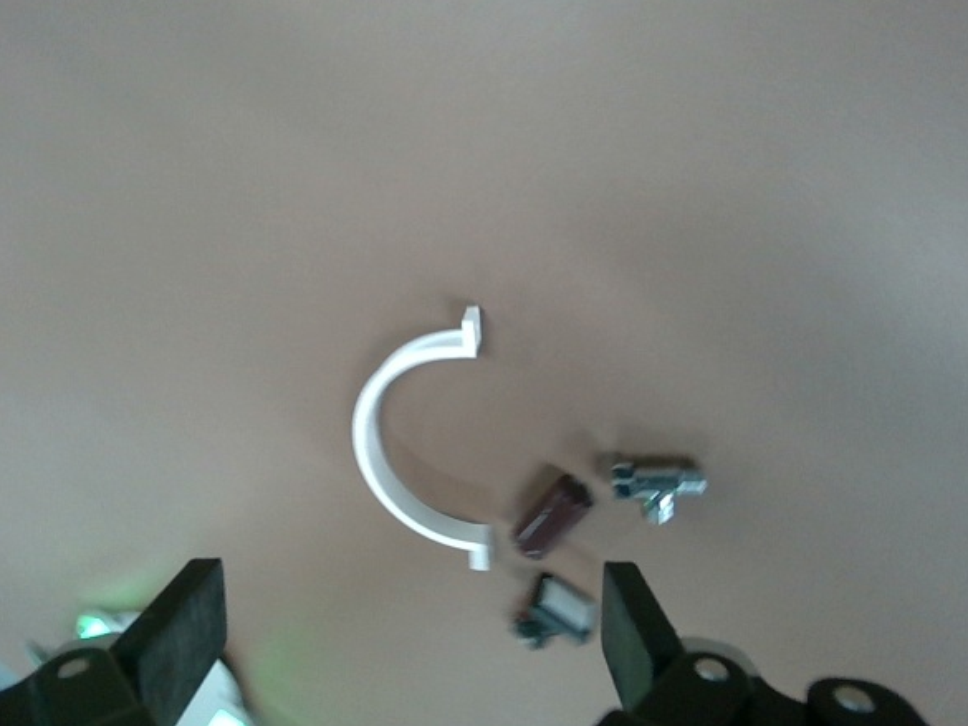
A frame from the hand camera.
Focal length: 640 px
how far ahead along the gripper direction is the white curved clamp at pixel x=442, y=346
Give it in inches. Something like 10.4 inches.
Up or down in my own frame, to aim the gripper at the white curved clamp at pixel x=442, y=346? The gripper should go up.
